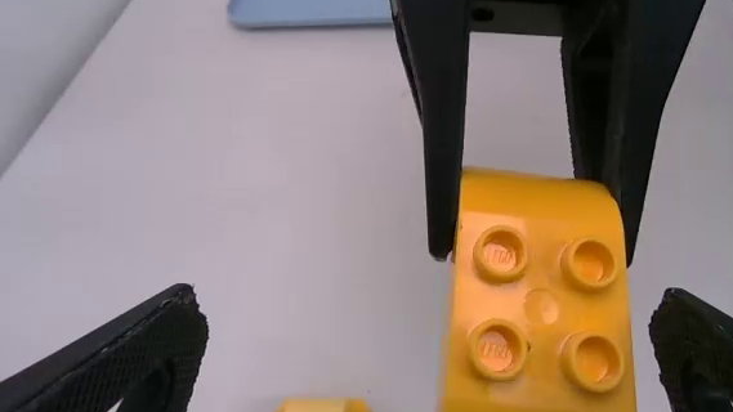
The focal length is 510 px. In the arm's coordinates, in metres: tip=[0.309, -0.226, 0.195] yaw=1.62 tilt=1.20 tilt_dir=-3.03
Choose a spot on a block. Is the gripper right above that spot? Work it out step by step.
Block: pixel (541, 307)
Spot straight below the gripper: below the image
Gap right in the image: about 0.021 m
Gap up in the image: about -0.003 m
Image right, in the arm's axes = (cos(yaw), sin(yaw)) = (cos(1.62), sin(1.62)) = (-0.049, 0.999)
Image up, in the arm's axes = (-sin(yaw), cos(yaw)) = (-0.999, -0.049)
Move = gap right * image right + gap up * image up = 0.021 * (-0.049, 0.999) + (-0.003) * (-0.999, -0.049) = (0.002, 0.021) m
Target = tip + move = (0.309, -0.226) + (0.002, 0.021) = (0.311, -0.205) m
Distance to move = sqrt(0.002^2 + 0.021^2) = 0.021 m
Lined up (within 0.02 m)? 0.021 >= 0.02, so no
